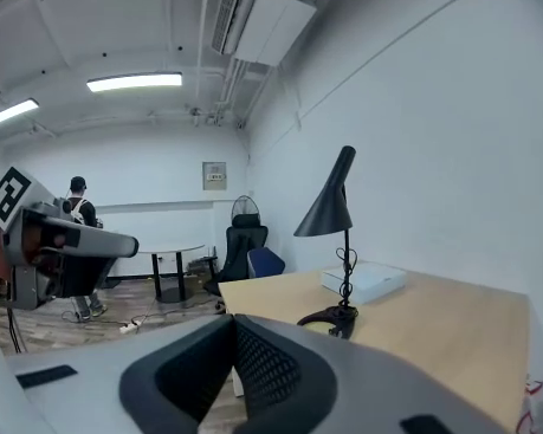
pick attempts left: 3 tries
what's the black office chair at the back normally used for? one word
sitting
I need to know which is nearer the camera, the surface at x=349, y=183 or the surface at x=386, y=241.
surface at x=386, y=241
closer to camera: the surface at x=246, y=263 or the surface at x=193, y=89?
surface at x=246, y=263
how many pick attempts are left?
3 tries
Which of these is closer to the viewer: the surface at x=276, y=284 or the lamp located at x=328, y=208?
lamp located at x=328, y=208
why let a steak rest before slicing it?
Resting helps the meat hold on to its juices when it's cut.
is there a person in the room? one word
yes
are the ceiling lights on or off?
switched on
